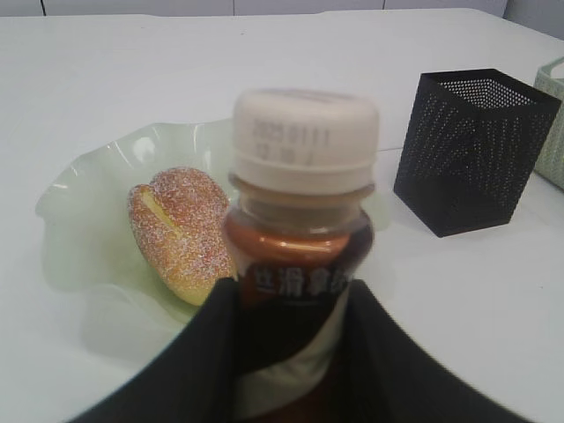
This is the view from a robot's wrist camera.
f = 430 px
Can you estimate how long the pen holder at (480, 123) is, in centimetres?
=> ~13.8 cm
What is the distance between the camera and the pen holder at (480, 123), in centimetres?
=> ~28.9 cm
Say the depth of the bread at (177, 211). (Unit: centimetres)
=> ~25.7 cm
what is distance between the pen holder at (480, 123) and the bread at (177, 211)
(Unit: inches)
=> ~8.0 in
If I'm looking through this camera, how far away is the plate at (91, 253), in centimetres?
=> ~25.6 cm
